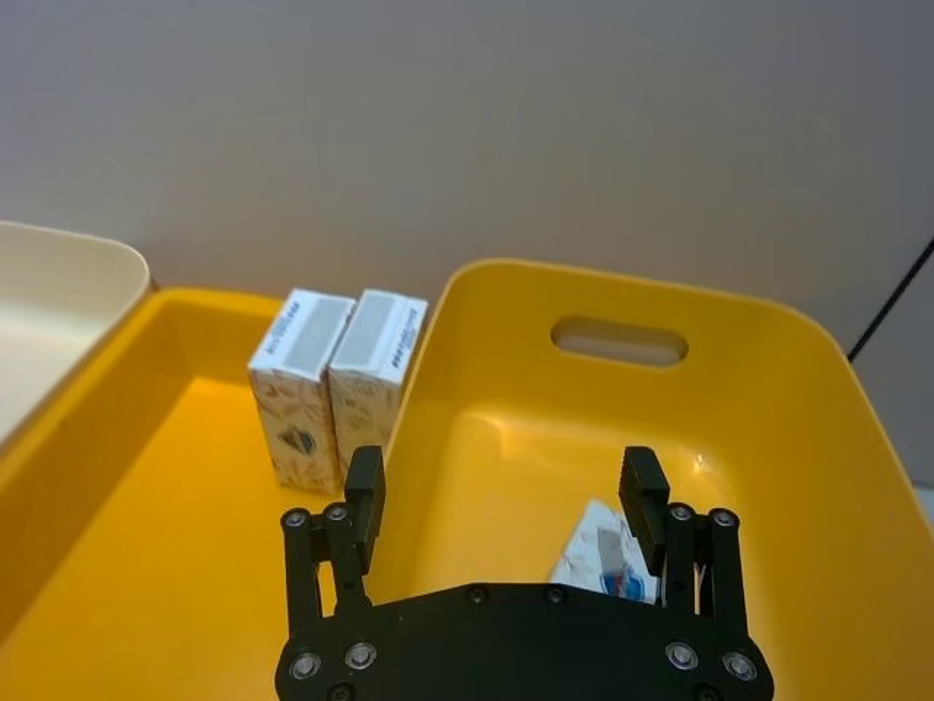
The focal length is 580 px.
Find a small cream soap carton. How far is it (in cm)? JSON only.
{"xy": [294, 354], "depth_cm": 27.0}
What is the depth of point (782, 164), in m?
0.260
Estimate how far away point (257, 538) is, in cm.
30.8
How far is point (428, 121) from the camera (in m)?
0.276
